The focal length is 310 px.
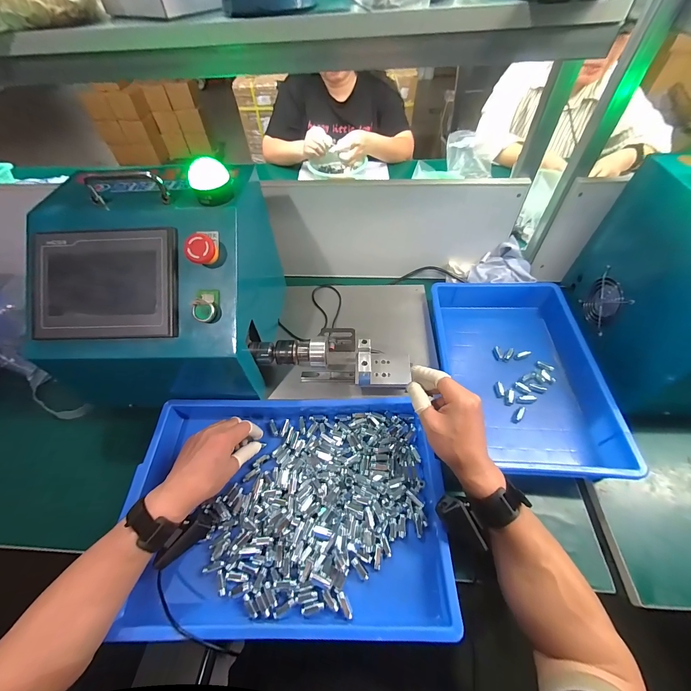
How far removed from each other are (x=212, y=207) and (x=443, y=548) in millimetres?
531

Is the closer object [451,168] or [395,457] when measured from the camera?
[395,457]

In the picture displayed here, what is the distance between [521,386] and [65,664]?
674 millimetres

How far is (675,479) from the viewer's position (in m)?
0.457

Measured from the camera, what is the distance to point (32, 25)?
0.364 metres

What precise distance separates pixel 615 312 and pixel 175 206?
70.4 centimetres

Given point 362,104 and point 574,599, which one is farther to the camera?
point 362,104

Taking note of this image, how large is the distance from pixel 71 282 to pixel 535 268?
2.708ft

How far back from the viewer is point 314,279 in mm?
731

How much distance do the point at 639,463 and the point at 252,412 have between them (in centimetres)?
56.1

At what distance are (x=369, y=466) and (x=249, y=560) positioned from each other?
0.199m

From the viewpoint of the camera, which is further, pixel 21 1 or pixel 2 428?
pixel 2 428

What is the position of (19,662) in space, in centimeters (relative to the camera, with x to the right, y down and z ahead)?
(-30.5, 29.6, 29.1)

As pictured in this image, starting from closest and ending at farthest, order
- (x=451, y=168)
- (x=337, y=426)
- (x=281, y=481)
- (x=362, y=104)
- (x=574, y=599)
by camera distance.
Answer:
(x=574, y=599) < (x=281, y=481) < (x=337, y=426) < (x=451, y=168) < (x=362, y=104)

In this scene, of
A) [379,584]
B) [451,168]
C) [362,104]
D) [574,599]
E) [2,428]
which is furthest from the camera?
[362,104]

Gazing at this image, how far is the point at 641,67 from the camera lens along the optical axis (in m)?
0.426

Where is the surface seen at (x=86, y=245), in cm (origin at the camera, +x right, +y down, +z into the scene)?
(-35.0, -13.5, 42.0)

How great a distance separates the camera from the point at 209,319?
0.410m

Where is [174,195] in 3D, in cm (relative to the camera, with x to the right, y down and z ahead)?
(-24.2, -21.1, 43.9)

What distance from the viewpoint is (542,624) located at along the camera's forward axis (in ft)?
1.093

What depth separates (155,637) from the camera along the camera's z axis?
346 millimetres

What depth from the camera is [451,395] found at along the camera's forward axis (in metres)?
0.385

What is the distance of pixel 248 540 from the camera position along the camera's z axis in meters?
0.417
